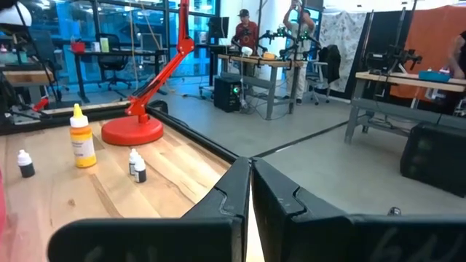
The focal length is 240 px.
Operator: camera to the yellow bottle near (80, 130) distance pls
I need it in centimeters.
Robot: 42.6 cm.
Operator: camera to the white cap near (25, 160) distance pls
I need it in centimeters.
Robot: 40.1 cm.
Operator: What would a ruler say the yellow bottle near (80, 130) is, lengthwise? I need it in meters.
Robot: 0.118 m.
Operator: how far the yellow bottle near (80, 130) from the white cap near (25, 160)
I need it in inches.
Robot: 3.8 in.
